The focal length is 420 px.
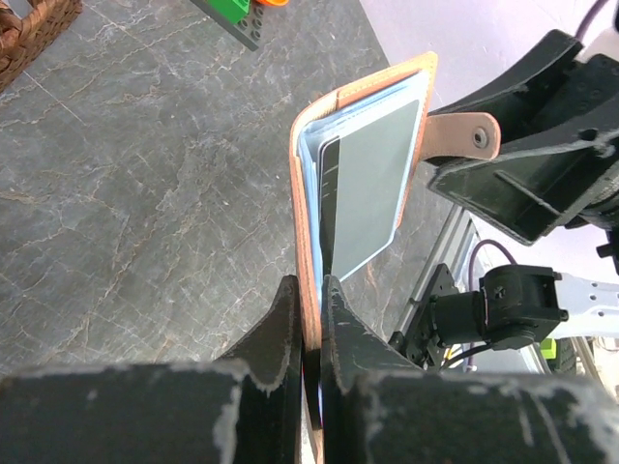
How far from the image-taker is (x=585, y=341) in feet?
3.857

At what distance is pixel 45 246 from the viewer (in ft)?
0.747

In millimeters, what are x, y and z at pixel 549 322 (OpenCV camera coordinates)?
(251, 94, 427)

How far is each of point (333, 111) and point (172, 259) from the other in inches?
7.24

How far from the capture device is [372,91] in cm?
15.1

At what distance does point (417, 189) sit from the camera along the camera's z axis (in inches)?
24.57

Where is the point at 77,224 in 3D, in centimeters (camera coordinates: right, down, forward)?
(-13.3, -0.4, 24.3)

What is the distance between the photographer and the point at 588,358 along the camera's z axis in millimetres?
1184

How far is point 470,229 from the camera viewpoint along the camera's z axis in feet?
2.481

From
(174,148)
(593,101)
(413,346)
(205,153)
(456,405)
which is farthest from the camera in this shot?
(413,346)

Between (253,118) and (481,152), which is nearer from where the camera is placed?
(481,152)

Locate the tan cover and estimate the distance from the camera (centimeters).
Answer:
(355, 96), 14.6 centimeters

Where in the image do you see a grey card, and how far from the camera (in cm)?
[367, 183], 17.0 cm

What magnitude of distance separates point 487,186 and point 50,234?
9.28 inches

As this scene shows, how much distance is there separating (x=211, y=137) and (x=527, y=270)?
0.365 meters

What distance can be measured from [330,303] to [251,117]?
0.998 ft

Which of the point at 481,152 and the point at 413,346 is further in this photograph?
the point at 413,346

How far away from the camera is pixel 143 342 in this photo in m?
0.254

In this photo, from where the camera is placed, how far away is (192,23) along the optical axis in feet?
1.170
